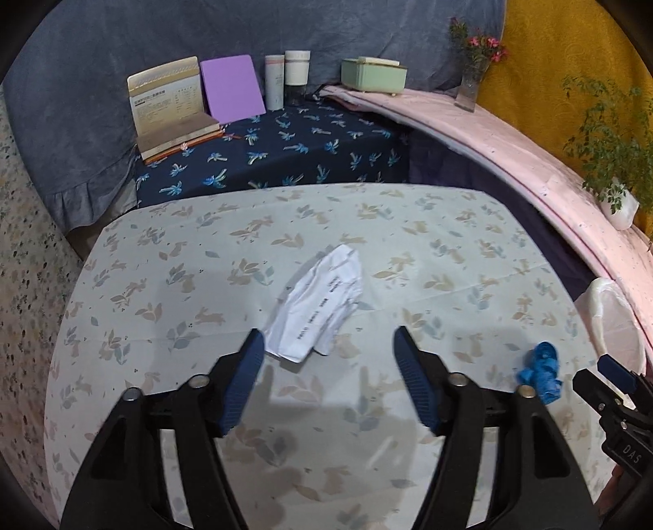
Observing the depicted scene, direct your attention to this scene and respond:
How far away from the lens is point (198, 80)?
48.7 cm

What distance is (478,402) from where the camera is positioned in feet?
0.195

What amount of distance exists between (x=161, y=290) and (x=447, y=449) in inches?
10.29

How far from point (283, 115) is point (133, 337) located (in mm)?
688

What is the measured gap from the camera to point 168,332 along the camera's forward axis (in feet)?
0.610

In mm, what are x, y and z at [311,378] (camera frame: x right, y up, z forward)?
(-12, -85, 173)

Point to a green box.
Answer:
[374,73]

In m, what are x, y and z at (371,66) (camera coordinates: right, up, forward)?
(0.135, 0.601, 0.578)

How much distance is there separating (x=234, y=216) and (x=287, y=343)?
0.635 feet

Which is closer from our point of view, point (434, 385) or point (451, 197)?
point (434, 385)

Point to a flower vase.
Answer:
[469, 78]

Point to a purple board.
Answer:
(233, 88)

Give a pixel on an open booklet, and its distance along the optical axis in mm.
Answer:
(172, 106), 482 mm

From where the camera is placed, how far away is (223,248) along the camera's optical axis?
0.255 metres

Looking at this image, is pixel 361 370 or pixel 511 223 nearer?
pixel 361 370

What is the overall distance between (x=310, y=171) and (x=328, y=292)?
1.285 ft

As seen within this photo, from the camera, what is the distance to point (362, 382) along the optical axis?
173 millimetres

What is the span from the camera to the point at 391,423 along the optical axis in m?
0.151

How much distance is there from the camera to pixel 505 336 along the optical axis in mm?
198

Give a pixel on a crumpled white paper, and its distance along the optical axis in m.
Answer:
[320,304], 0.194 m

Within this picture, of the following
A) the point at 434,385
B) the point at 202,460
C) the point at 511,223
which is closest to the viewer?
the point at 202,460

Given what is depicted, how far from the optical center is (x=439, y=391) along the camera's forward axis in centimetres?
7.0

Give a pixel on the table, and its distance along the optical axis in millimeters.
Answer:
[163, 285], 218 millimeters
